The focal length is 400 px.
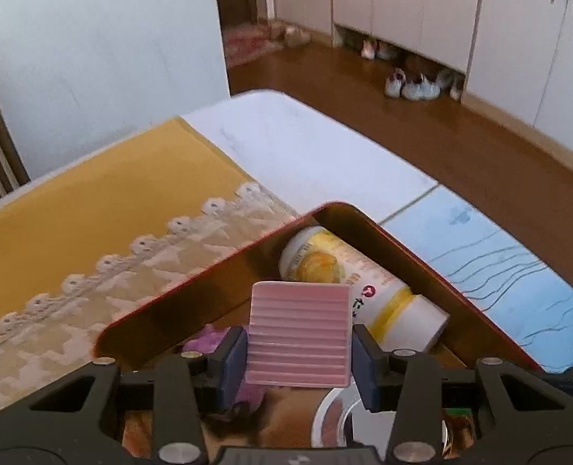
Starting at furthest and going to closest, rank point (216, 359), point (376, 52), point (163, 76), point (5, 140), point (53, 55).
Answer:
1. point (376, 52)
2. point (163, 76)
3. point (53, 55)
4. point (5, 140)
5. point (216, 359)

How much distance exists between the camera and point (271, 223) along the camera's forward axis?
327mm

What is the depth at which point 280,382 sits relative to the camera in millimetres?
141

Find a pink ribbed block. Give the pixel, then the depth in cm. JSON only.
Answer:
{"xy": [300, 336], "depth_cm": 14.8}

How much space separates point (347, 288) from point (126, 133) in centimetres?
113.6

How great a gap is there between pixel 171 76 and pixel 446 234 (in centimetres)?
104.2

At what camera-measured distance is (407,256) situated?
222 millimetres

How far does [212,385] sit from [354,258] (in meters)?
0.15

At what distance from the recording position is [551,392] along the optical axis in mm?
68

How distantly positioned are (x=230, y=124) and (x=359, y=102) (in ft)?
5.32

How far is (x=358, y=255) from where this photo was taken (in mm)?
235

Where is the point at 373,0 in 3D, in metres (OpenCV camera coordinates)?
(0.479, -1.302, 1.930)

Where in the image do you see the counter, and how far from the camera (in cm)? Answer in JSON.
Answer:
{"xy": [489, 253], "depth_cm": 29.8}

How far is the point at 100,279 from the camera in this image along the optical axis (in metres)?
0.30

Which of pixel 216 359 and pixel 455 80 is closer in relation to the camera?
pixel 216 359

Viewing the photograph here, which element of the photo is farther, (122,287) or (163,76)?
(163,76)

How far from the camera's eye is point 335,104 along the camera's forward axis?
1.91 meters

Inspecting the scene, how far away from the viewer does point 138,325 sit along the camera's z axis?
0.21 meters

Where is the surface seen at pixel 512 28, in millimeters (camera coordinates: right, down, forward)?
(984, -905, 1383)

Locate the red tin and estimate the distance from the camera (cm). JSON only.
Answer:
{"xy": [385, 242], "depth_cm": 23.2}

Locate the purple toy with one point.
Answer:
(208, 345)
